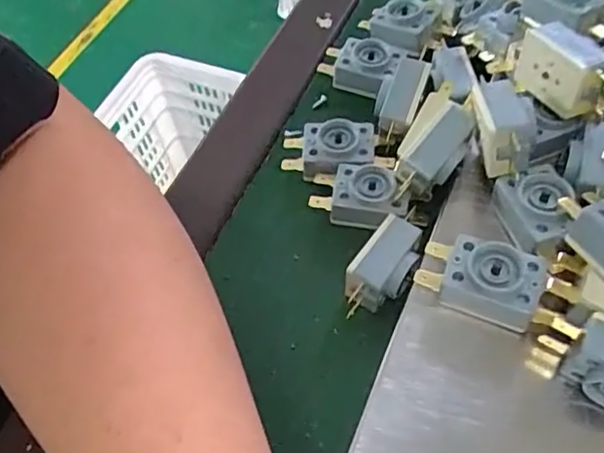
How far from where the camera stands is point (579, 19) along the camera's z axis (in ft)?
0.924

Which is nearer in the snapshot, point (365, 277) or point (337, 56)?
point (365, 277)

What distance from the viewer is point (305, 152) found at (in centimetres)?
31.2

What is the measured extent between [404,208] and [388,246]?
0.092ft

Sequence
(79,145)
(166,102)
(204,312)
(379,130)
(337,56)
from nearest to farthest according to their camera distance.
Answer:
(204,312)
(79,145)
(379,130)
(337,56)
(166,102)

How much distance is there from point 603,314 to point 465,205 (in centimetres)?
8.5

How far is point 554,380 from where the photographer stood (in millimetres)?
227

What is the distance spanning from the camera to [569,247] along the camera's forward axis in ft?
0.762

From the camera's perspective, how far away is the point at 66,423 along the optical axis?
0.635ft

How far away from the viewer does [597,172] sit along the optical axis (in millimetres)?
257

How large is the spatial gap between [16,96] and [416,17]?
0.226 meters

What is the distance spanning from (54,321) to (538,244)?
0.187 m

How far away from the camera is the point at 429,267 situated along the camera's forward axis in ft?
0.811

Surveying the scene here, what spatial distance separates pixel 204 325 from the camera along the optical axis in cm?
21.5

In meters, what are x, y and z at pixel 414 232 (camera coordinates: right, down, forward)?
(0.051, 0.003, 0.262)

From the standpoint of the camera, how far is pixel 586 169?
0.256 meters

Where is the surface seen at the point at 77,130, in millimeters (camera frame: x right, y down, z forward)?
(-97, -41, 252)

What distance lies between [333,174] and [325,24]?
0.135 meters

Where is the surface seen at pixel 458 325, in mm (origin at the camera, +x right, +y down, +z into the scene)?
(64, 41, 241)

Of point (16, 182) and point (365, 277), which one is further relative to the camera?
point (365, 277)

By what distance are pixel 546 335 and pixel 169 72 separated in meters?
0.991

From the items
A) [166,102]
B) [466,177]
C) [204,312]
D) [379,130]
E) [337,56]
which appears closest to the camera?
[204,312]
